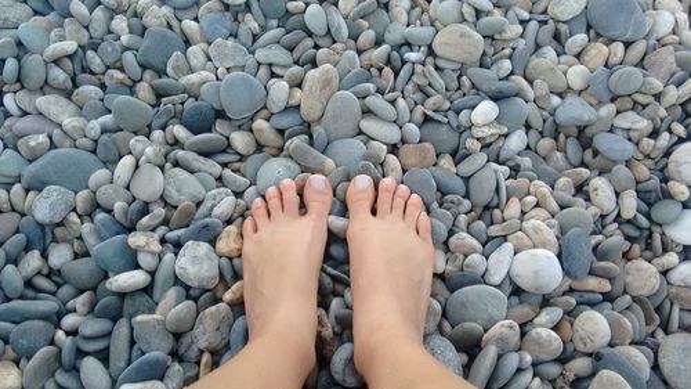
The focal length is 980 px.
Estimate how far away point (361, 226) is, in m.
1.087
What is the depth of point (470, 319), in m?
1.041
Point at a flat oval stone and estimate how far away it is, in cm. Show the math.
Pixel: (61, 169)
Edges: (22, 176), (102, 164)
Size in pixels = sqrt((102 - 22)**2 + (176 - 164)**2) = 81 px
Real size ~ 9.0 cm
Distance from the camera = focal length * real size / size in pixels = 980 * 9.0 / 81 = 108.9 cm
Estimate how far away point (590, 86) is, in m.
1.151
